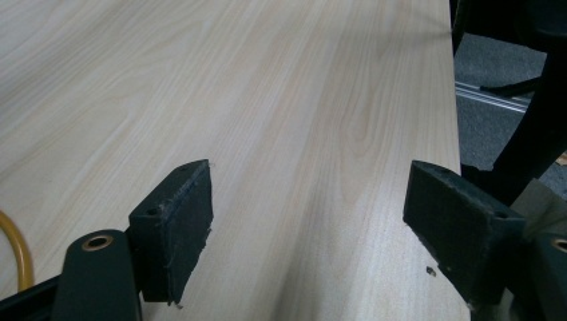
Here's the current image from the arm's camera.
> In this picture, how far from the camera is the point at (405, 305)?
5.7 in
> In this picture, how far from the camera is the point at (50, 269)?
5.6 in
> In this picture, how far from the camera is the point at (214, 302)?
5.5 in
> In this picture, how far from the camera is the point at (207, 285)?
5.6 in
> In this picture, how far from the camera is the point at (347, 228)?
6.5 in
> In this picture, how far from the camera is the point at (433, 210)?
3.4 in
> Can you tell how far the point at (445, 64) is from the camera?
10.3 in
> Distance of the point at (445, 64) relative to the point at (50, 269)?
12.6 in
